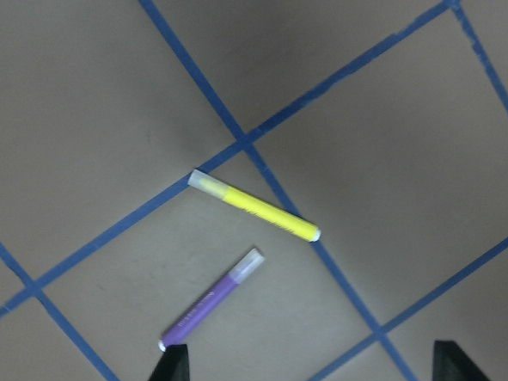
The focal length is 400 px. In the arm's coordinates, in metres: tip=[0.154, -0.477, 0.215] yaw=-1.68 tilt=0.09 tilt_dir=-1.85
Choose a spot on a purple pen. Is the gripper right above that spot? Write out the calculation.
Purple pen: at (211, 302)
Going straight down, the gripper lands at: (269, 239)
Offset right in the image ≈ -0.057 m
Offset up in the image ≈ -0.059 m
Image right, in the arm's axes = (cos(yaw), sin(yaw)) = (cos(-1.68), sin(-1.68)) = (-0.109, -0.994)
Image up, in the arm's axes = (-sin(yaw), cos(yaw)) = (0.994, -0.109)
Move = offset right × image right + offset up × image up = -0.057 × (-0.109, -0.994) + (-0.059) × (0.994, -0.109) = (-0.052, 0.063) m
Target = tip + move = (0.154, -0.477) + (-0.052, 0.063) = (0.102, -0.414) m
Length of the move = √((-0.052)² + 0.063²) = 0.082 m
Lined up (within 0.02 m)? 0.082 ≥ 0.02, so no
